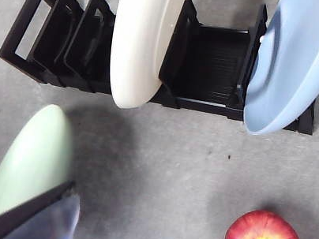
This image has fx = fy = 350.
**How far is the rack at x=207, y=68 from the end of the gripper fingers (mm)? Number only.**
333

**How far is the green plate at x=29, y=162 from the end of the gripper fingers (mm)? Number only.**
336

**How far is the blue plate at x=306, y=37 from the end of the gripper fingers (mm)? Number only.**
270

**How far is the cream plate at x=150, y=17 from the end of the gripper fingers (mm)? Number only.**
202

